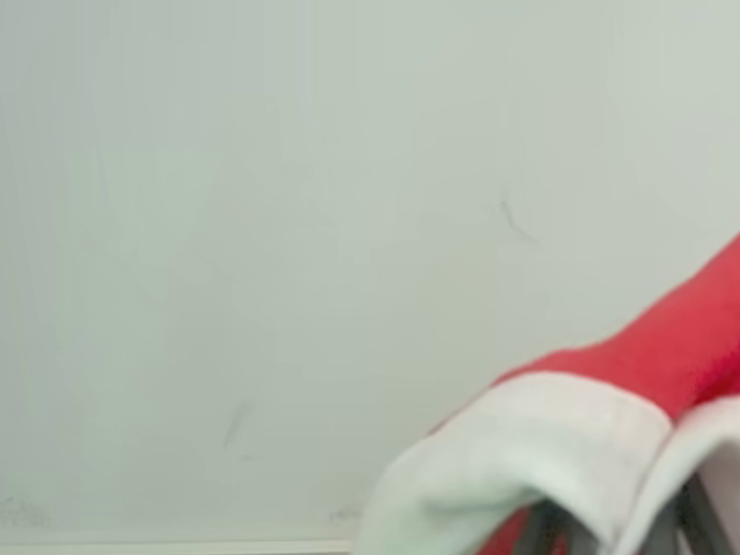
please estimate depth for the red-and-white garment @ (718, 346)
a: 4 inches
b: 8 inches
a: 4 inches

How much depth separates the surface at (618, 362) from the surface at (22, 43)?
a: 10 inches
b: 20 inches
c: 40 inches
b: 20 inches

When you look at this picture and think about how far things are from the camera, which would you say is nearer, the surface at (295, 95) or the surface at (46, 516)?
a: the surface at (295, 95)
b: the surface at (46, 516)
a: the surface at (295, 95)

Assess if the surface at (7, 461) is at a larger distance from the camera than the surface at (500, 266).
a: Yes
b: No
a: Yes

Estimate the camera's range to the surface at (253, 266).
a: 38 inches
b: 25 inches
b: 25 inches

